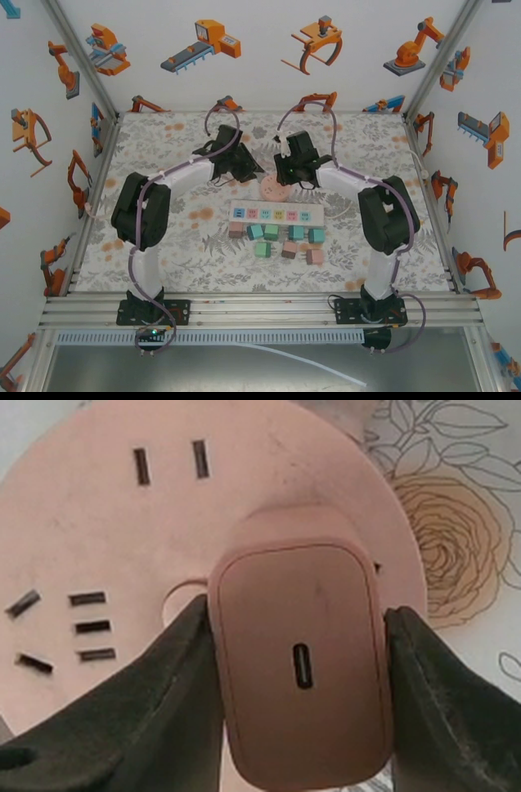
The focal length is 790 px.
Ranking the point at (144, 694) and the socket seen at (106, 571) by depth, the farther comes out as the socket seen at (106, 571).
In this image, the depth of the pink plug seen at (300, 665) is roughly 12.7 centimetres.
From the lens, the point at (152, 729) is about 8.8 centimetres away.
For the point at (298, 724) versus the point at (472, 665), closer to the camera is the point at (298, 724).
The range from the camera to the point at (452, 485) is 18.7 centimetres.
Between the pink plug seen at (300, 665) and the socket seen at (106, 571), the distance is 6.1 centimetres.
